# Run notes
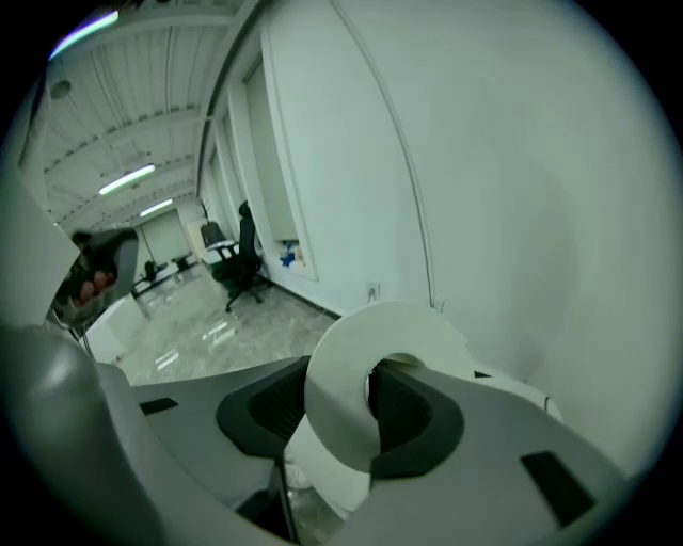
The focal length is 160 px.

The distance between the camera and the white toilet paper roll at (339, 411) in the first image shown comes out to 7.7 centimeters.
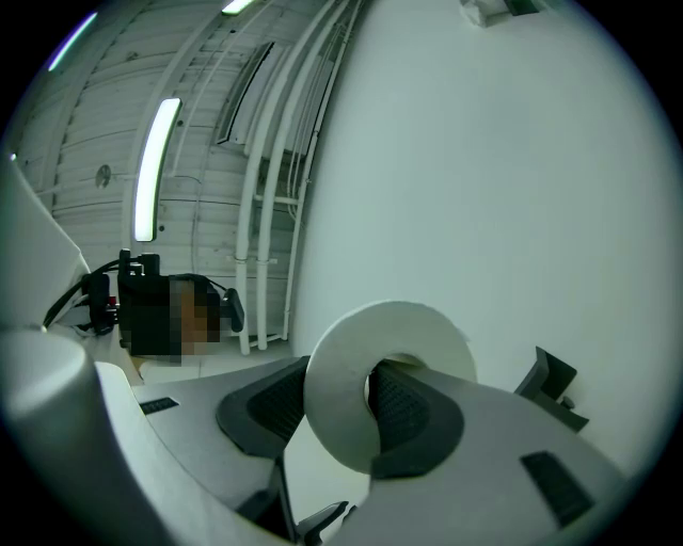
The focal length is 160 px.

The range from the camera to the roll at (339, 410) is 7.7 centimeters.
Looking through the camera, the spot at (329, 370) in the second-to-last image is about 8.2 centimeters away.
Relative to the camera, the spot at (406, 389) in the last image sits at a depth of 6.0 centimeters.
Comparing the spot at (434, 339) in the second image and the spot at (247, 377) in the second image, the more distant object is the spot at (434, 339) in the second image.
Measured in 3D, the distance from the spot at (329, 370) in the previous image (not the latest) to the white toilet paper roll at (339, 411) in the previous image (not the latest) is 2.8 centimeters.
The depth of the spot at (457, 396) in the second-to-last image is 4.5 centimeters.
